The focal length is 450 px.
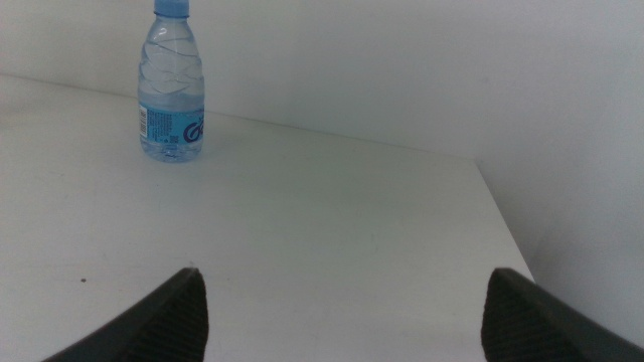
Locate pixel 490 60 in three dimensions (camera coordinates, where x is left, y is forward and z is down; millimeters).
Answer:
(-220, 597, -156)

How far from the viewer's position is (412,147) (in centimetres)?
66.4

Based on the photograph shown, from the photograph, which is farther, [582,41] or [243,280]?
[582,41]

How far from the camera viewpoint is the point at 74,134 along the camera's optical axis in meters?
0.498

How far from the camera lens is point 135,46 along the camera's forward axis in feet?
1.988

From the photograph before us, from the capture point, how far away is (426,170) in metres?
0.606

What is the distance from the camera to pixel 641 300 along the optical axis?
0.487 m

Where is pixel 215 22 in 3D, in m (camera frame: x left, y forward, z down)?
(0.135, 0.584, -0.202)

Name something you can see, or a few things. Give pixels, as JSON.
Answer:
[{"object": "small clear water bottle", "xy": [172, 89]}]

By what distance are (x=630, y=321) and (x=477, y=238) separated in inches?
7.64

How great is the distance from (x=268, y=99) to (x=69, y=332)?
0.412 metres

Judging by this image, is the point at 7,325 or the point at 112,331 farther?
the point at 7,325

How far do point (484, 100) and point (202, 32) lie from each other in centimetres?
38.6

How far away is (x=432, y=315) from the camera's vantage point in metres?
0.370

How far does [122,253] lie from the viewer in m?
0.360

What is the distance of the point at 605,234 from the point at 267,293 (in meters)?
0.451

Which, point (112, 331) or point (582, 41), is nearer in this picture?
point (112, 331)

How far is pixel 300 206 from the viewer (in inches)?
18.56
